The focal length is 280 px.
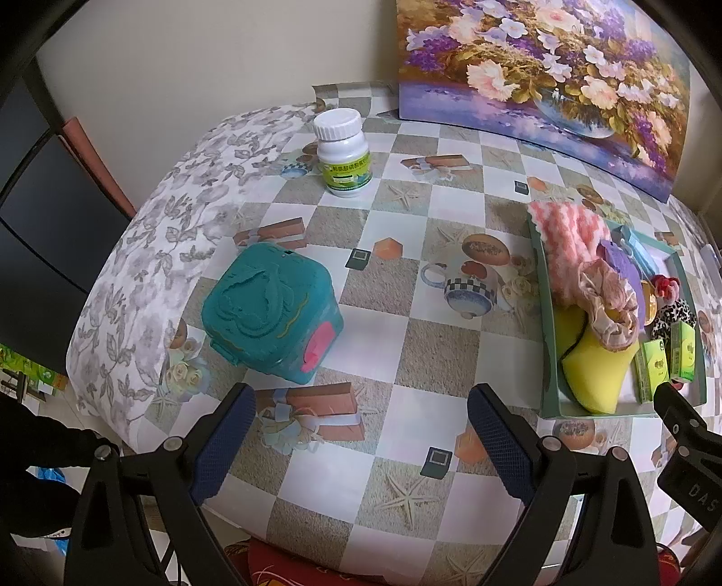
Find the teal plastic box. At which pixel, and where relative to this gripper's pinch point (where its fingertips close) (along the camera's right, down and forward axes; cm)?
(271,311), offset (-5.3, -3.4, 3.2)

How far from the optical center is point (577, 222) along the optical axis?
0.668 ft

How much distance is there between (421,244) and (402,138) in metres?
0.220

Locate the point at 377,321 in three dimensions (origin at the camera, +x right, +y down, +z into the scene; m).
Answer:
(0.016, 0.011, 0.247)

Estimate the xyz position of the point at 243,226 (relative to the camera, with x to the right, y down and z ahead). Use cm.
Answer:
(-15.1, -10.9, 32.6)

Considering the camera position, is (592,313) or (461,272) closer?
(592,313)

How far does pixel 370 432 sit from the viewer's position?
206mm

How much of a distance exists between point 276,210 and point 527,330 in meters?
0.319

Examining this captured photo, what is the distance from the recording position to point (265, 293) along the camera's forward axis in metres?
0.169

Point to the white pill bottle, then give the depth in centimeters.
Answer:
(343, 153), 25.9 centimeters

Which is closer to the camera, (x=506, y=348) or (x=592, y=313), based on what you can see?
(x=592, y=313)

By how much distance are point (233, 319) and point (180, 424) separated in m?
0.164

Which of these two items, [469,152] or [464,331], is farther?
[469,152]

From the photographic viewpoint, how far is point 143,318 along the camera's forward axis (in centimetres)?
28.8

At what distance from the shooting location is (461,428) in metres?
0.198

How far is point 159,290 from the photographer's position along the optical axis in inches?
11.95

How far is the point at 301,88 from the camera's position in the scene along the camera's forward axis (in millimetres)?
463

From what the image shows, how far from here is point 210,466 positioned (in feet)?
0.217

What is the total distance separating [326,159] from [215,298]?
7.60 inches
